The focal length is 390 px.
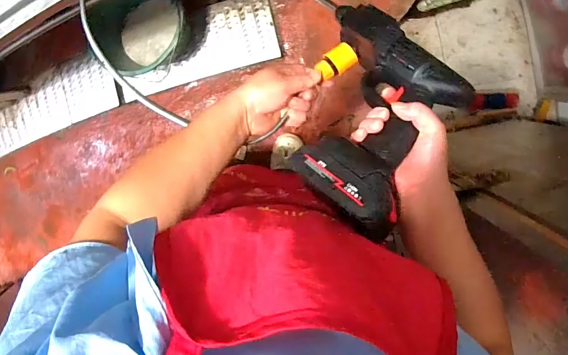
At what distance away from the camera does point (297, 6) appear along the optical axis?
45.99 inches

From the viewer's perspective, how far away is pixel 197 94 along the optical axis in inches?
48.71

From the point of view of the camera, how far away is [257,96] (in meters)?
0.434

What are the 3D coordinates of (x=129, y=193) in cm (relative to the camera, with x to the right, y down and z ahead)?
(-14.5, 1.3, 34.1)

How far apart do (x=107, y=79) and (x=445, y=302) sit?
4.267 ft

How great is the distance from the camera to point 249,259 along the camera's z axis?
0.797ft

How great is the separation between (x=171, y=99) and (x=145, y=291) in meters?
1.122

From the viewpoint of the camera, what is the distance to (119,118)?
4.145ft

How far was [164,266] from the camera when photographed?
0.236 metres

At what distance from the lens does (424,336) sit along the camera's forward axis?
0.709 ft

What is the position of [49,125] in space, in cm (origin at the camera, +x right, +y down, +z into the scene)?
(-89.4, -20.8, 126.1)

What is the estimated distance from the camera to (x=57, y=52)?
3.910ft

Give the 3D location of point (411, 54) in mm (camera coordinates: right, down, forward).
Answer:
(141, -142, 404)

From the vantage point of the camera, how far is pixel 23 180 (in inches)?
48.88

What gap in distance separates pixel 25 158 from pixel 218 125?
1.226m
